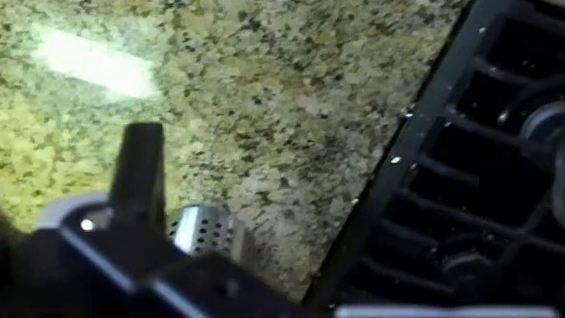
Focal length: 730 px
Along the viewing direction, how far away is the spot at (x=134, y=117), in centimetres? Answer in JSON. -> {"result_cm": 76.9}
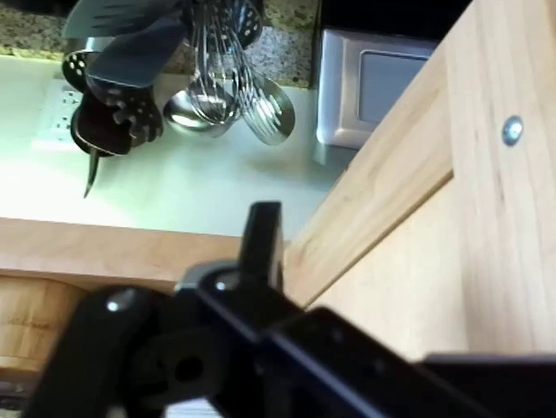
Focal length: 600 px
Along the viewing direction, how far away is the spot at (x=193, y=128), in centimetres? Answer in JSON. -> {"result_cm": 73.9}
